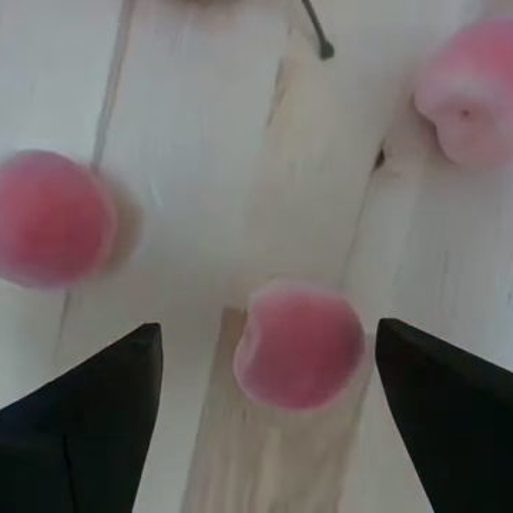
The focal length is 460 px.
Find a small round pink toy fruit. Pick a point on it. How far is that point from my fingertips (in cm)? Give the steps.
Where the fingertips would meet: pixel (267, 342), depth ≈ 11.0 cm
Small round pink toy fruit: pixel (297, 344), depth ≈ 10.8 cm
Forward = object depth - fingertip depth = 10.8 - 11.0 = -0.2 cm
Right of the fingertips ≈ 0.7 cm
Down from the fingertips ≈ 0.0 cm
Distance = √(forward² + right² + down²) = √((-0.2)² + 0.7² + 0.0²) = 0.7 cm
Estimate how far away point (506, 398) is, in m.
0.066
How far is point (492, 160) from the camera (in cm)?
11.3
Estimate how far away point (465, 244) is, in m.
0.131
